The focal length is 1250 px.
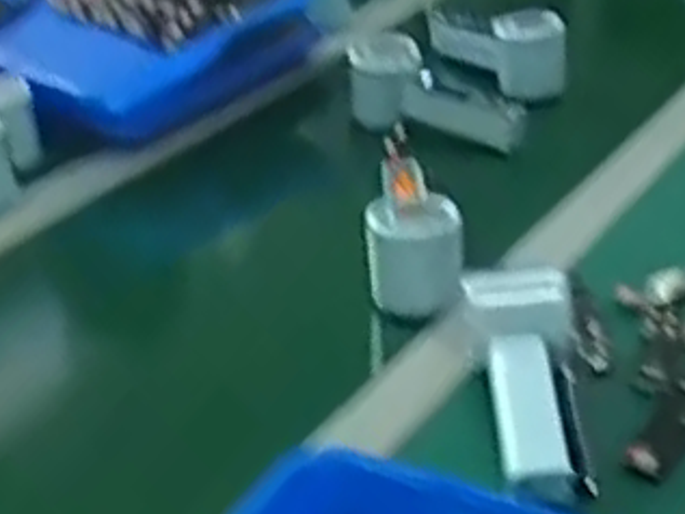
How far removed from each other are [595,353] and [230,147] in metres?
0.543

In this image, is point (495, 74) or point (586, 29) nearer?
point (495, 74)

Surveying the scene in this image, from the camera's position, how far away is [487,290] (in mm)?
674

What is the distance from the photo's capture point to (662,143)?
127.3 cm

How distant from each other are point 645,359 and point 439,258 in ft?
0.449

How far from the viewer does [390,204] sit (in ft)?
2.543

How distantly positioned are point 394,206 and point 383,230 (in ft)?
0.088

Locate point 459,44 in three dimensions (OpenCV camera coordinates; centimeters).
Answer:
(10.0, -18.4, 106.7)

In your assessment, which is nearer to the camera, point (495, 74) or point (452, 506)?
point (452, 506)

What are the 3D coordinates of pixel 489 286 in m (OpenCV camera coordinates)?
(0.080, 0.016, 0.674)

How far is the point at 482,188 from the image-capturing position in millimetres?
995

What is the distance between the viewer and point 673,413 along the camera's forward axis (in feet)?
2.180

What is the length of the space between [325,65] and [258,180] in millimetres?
194

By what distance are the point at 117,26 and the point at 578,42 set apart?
0.723 meters

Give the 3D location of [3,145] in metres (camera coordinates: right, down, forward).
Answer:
(-0.239, -0.079, 0.903)

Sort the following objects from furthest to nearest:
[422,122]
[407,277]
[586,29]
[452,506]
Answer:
1. [586,29]
2. [422,122]
3. [407,277]
4. [452,506]

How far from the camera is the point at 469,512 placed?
0.583m

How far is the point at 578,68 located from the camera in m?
1.613

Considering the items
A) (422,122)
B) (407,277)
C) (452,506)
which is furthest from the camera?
(422,122)

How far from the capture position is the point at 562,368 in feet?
2.188

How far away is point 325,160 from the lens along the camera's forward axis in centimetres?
109.3

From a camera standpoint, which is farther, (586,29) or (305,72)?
(586,29)

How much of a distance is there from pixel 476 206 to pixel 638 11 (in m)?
0.589
